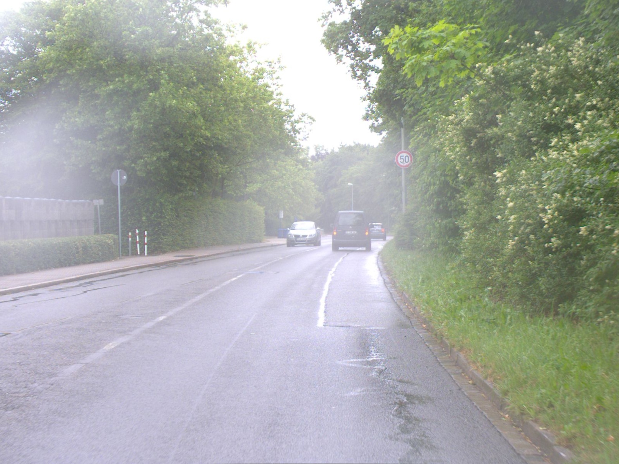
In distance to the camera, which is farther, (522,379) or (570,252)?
(570,252)

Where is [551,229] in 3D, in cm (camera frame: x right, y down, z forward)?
(256, -3, 1405)

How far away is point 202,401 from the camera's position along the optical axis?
1051 centimetres

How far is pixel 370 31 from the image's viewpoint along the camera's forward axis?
32934mm

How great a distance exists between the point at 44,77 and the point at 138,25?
20.3 ft

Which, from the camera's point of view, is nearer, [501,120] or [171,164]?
[501,120]

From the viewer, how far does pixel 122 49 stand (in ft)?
182

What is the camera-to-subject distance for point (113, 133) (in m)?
53.6

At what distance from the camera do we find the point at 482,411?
33.0 ft

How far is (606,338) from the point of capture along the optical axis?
1176 centimetres

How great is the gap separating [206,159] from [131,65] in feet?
20.4

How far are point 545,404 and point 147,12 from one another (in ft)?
152

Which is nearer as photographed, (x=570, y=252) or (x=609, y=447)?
(x=609, y=447)

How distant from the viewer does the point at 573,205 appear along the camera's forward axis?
13101 mm

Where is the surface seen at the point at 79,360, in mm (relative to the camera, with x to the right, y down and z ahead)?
(-2251, 1245, 12972)

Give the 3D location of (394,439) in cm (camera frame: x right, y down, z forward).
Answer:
(57, 137, 884)

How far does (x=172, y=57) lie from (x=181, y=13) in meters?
2.67

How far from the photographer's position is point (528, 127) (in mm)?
15672

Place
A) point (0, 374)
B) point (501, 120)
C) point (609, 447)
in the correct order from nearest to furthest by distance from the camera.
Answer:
point (609, 447)
point (0, 374)
point (501, 120)

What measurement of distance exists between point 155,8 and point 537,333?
4340 cm

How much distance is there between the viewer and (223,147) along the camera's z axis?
207 feet

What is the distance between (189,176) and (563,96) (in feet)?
140

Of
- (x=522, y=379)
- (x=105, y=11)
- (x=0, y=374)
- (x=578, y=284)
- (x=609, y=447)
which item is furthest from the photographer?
(x=105, y=11)
